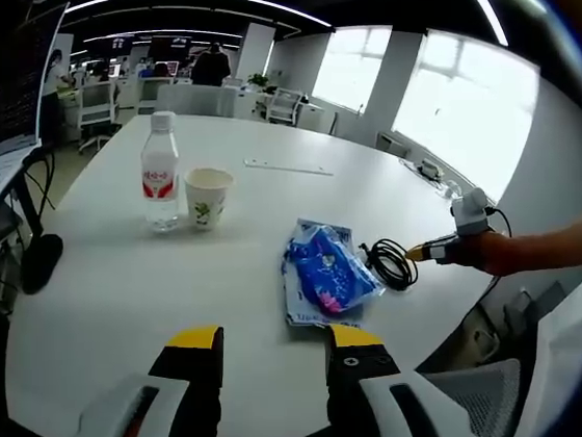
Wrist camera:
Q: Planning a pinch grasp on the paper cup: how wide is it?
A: Just about 2.3 inches.
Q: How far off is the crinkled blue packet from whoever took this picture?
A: The camera is 11.1 inches from the crinkled blue packet.
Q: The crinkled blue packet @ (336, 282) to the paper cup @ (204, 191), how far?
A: Best guess: 8.5 inches.
